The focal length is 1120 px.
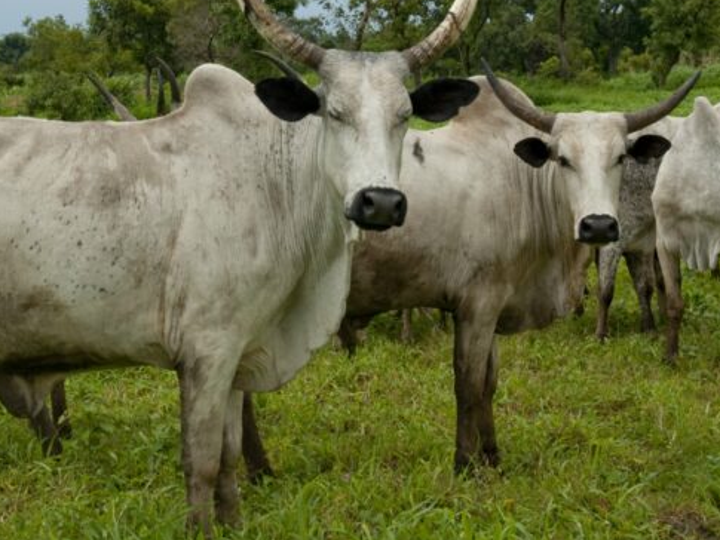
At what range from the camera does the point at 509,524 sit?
433 centimetres

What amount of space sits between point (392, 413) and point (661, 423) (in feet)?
4.79

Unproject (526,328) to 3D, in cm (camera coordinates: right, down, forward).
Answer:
(84, 30, 584)

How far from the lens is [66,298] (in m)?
3.99

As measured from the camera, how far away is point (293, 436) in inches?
239

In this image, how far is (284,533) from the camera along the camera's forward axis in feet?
14.4

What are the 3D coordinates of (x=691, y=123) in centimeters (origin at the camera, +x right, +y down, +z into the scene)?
(241, -107, 836)

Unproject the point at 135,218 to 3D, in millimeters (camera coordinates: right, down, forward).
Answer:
(-825, -188, 4083)

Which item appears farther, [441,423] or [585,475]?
[441,423]

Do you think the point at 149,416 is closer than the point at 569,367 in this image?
Yes

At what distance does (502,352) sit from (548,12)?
47692mm

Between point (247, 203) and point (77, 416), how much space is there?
260cm

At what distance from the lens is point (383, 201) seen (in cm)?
380

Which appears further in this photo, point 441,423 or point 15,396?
point 441,423

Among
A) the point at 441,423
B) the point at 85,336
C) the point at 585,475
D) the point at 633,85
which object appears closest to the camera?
the point at 85,336

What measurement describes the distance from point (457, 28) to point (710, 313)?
5937mm

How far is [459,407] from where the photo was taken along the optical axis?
5454mm

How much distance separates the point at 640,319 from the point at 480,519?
500 centimetres

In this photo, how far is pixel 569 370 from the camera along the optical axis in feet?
25.1

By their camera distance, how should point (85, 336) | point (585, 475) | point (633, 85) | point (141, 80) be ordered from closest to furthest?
point (85, 336) → point (585, 475) → point (633, 85) → point (141, 80)

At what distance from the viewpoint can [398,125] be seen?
408 centimetres

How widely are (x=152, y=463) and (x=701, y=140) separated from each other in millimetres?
4800

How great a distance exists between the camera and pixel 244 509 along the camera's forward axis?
5.04 m
